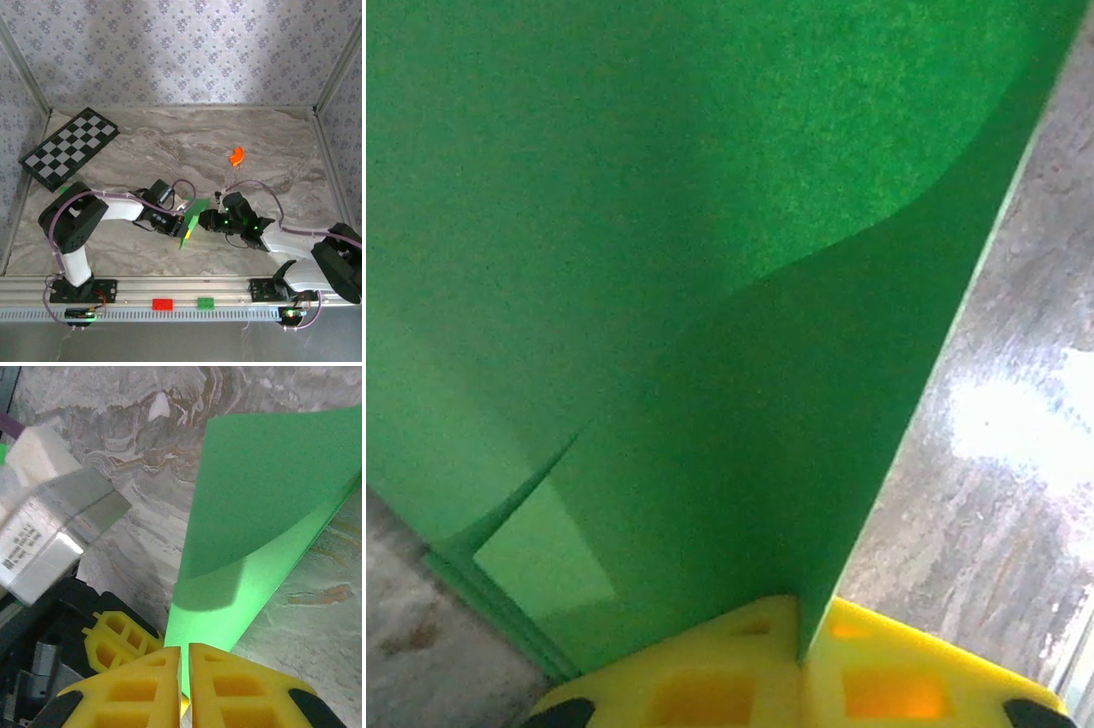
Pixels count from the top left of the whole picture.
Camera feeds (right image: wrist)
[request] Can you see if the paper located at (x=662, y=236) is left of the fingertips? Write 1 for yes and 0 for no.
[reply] 1
